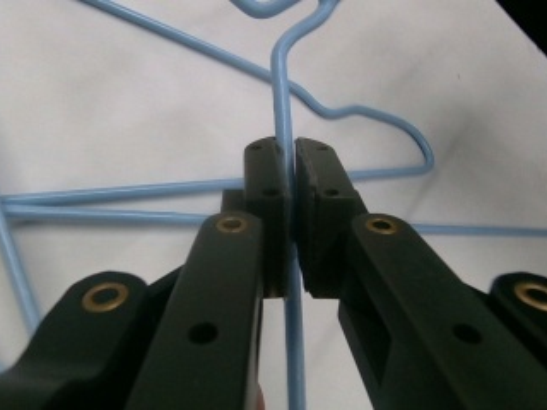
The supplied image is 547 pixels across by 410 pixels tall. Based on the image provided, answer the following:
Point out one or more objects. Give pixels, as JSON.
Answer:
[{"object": "hanger", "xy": [284, 110]}]

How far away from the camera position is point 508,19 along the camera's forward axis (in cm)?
30.4

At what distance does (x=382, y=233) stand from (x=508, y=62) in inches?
11.02

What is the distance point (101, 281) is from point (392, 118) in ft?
0.61

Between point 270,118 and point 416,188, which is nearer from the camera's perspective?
point 270,118

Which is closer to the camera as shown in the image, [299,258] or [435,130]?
[299,258]

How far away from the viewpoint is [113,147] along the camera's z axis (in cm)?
14.4

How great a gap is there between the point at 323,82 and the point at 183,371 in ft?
0.59

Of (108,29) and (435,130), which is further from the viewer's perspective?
(435,130)

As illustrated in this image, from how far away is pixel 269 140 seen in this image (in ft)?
0.39

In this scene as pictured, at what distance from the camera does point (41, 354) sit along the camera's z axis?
0.165 ft

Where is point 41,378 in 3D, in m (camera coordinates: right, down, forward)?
(-0.029, 0.022, 0.045)

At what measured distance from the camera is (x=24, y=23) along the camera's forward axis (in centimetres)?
14.4

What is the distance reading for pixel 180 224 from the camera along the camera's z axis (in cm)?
14.6

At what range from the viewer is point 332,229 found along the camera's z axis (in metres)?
0.09

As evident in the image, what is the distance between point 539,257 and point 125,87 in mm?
251

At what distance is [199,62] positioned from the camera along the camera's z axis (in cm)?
17.2

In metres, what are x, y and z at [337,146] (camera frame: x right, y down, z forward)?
(0.033, -0.030, 0.191)
